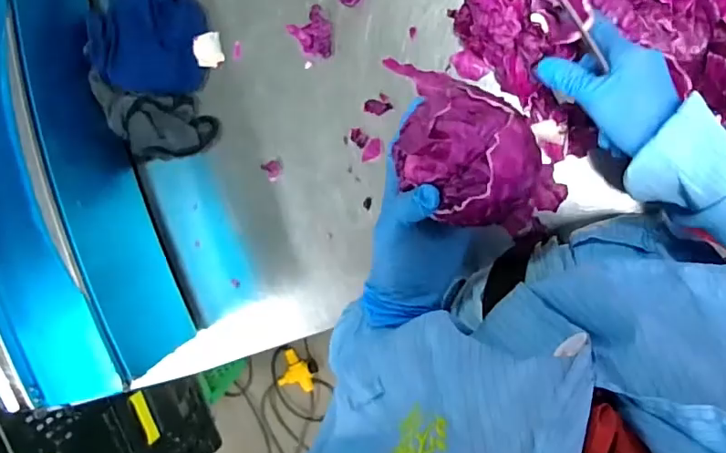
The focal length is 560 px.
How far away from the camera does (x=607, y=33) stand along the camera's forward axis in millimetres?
368

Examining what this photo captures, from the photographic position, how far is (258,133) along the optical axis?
0.601 meters

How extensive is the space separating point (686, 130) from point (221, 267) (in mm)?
511

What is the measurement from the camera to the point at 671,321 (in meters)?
0.237

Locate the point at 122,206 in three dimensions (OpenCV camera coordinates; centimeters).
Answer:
(-27.8, -1.9, 60.3)

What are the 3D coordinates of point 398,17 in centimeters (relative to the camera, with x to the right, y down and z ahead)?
(3.1, -20.9, 53.6)

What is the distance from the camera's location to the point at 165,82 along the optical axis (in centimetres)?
60.1

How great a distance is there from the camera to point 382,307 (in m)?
0.419

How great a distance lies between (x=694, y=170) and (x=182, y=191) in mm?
535

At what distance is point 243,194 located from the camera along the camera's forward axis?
0.619 meters

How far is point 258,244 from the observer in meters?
0.627

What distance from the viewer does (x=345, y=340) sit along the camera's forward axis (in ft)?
1.442

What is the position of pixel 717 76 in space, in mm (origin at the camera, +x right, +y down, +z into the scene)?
(317, -136, 421)

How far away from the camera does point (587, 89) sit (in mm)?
363
